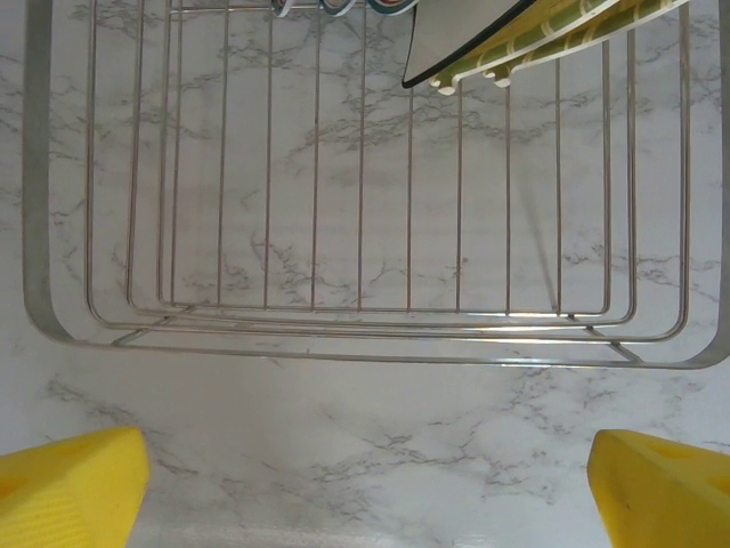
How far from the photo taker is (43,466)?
2.88 inches

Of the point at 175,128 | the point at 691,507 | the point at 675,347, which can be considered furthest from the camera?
the point at 175,128

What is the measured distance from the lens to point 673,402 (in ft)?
0.937

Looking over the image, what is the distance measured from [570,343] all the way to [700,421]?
94 millimetres

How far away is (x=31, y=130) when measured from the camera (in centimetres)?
20.9

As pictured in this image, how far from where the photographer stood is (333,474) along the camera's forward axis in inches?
11.82

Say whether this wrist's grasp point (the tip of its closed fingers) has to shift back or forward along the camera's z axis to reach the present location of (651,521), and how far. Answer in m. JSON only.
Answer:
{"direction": "back", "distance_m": 0.018}

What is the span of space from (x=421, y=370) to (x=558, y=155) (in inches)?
6.64

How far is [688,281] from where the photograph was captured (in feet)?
0.943

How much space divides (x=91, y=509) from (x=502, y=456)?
26.7 centimetres

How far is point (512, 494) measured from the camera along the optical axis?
0.955ft

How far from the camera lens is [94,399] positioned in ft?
1.032

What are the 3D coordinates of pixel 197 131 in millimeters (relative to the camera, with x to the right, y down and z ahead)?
(-118, -103, 316)

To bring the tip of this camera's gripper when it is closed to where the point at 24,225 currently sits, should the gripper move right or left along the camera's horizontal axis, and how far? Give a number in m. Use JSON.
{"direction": "left", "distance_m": 0.157}

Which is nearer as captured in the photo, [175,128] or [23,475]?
[23,475]

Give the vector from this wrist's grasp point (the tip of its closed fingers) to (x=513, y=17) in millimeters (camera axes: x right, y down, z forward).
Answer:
(64, -149, 101)

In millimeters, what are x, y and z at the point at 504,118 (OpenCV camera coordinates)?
(94, -107, 299)

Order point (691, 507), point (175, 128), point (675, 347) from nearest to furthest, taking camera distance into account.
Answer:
1. point (691, 507)
2. point (675, 347)
3. point (175, 128)

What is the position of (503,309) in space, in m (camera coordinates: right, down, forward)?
(0.091, 0.021, 0.295)

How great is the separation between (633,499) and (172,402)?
29.7cm

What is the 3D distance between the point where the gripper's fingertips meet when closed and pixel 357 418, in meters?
0.215

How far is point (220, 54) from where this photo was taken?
31.6cm

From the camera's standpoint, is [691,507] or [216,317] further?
[216,317]

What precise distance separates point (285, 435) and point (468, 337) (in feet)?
0.458

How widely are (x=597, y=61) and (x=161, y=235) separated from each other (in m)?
0.319

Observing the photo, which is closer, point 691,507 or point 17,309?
point 691,507

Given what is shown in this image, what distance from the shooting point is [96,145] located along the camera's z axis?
12.66 inches
